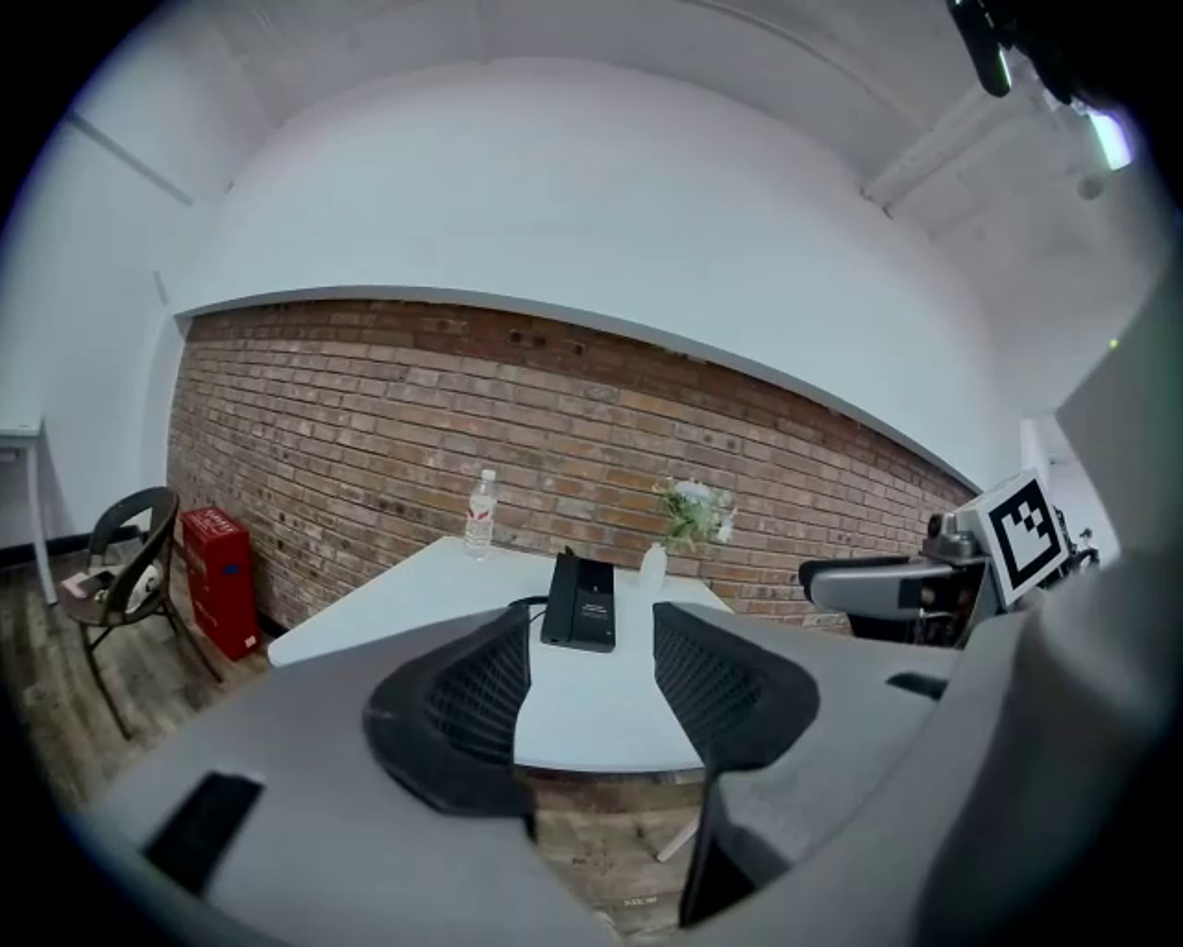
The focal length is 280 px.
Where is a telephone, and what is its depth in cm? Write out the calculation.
Pixel: (585, 602)
Edge pixels: (549, 595), (615, 607)
Size in pixels = √((615 - 549)² + (607 - 595)²) = 67 px
Actual size ≈ 11.8 cm
Distance = focal length · actual size / size in pixels = 280 · 11.8 / 67 = 49.3 cm
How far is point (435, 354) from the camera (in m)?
0.769
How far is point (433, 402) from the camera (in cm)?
77.3
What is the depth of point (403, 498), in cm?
77.2
